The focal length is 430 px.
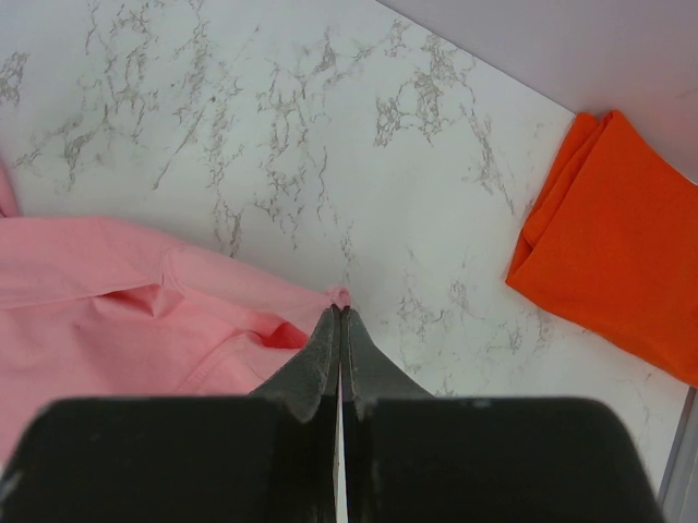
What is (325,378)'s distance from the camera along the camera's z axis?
0.088 meters

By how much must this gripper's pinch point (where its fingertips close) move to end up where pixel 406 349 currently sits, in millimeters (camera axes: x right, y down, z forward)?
(52, 53, 215)

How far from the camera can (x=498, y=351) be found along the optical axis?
37.5cm

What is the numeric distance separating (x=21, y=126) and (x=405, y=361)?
374mm

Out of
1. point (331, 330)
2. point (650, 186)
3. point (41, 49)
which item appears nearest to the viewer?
point (331, 330)

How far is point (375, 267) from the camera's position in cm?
37.2

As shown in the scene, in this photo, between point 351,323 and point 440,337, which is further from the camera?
point 440,337

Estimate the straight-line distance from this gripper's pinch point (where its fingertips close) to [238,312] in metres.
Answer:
0.170

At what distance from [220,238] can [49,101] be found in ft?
0.606

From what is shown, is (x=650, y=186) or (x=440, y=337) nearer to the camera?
(x=440, y=337)

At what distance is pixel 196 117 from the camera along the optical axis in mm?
371

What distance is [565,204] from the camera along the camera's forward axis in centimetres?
37.4

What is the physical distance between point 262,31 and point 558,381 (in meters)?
0.420

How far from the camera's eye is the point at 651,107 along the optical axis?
1.253ft

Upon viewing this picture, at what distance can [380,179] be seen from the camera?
38.6cm

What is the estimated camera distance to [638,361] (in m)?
0.393

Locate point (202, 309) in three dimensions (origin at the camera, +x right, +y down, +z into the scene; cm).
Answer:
(-11.0, 3.6, 32.3)

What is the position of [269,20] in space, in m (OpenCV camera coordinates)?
(-0.072, -0.228, 0.397)

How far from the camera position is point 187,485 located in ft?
0.098

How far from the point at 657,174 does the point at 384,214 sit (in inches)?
10.45

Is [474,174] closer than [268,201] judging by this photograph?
No

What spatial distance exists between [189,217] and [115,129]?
0.100m

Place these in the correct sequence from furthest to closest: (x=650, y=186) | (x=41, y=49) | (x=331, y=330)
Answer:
1. (x=650, y=186)
2. (x=41, y=49)
3. (x=331, y=330)

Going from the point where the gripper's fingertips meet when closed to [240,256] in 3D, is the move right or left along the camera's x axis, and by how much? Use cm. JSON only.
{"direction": "left", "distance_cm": 8.7}

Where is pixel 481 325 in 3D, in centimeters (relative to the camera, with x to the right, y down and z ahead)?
(11.9, 5.6, 37.7)

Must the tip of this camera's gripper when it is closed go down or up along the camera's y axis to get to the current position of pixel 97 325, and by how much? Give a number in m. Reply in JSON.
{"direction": "down", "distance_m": 0.026}

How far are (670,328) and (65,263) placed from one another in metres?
0.493
